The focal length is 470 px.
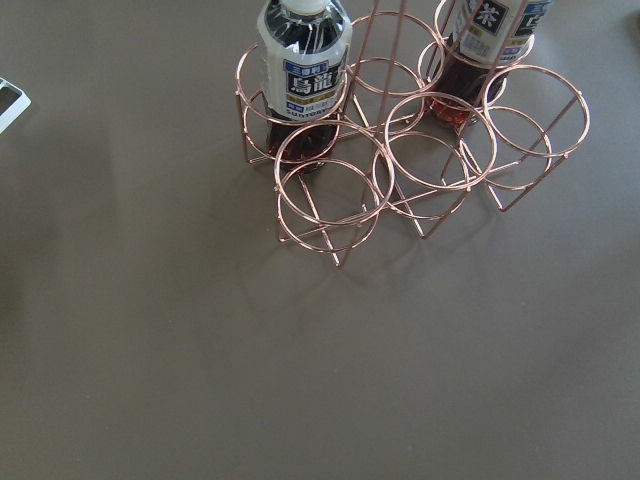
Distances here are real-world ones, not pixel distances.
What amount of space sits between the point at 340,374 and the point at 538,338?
0.186 m

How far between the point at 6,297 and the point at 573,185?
55.1cm

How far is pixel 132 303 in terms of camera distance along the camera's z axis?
408mm

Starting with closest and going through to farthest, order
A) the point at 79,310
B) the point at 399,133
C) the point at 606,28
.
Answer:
1. the point at 79,310
2. the point at 399,133
3. the point at 606,28

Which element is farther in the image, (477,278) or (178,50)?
(178,50)

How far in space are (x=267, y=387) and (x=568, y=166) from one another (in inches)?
14.97

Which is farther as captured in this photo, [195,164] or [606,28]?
[606,28]

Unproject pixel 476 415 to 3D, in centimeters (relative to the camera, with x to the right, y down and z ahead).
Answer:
(13.4, 14.8, 39.9)

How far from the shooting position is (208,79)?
491 mm

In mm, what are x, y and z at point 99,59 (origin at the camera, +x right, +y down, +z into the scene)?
(-232, -193, 488)

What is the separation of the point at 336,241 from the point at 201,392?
0.586 feet

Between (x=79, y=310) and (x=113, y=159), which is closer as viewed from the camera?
(x=79, y=310)

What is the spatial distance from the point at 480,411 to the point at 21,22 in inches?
23.80

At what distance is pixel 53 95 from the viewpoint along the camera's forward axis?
470 millimetres

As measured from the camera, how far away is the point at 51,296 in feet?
1.326

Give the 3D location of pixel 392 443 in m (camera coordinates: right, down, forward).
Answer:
(0.060, 0.167, 0.386)

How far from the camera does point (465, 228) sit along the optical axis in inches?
18.00

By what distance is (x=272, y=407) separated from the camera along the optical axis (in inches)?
15.29

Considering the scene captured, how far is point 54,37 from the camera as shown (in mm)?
492

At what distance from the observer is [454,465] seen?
384 mm

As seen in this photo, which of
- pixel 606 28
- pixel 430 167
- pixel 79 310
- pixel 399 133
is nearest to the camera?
pixel 79 310

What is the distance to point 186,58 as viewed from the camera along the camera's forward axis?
497 millimetres
